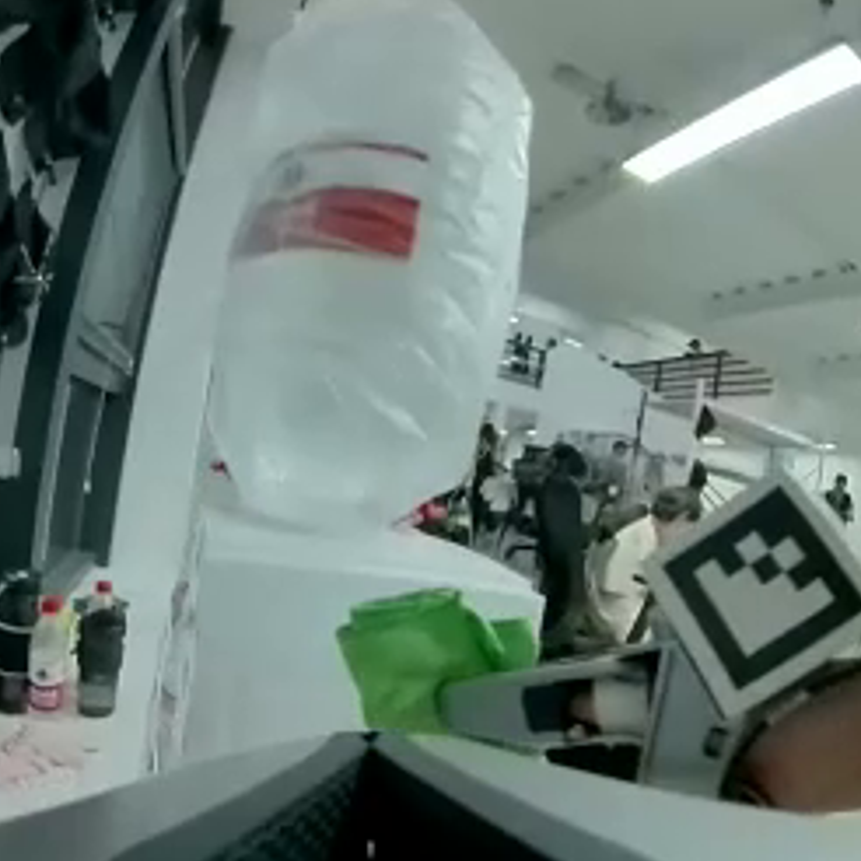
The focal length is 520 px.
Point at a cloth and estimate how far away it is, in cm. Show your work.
Pixel: (407, 645)
Opposite edges: (355, 683), (527, 625)
Size in pixels = √((527 − 355)² + (683 − 625)²) = 182 px
Actual size ≈ 9.1 cm
Depth = focal length × actual size ÷ size in pixels = 520 × 9.1 ÷ 182 = 26.0 cm
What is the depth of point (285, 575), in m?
0.34
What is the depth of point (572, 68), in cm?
201.8
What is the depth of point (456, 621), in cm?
24.7
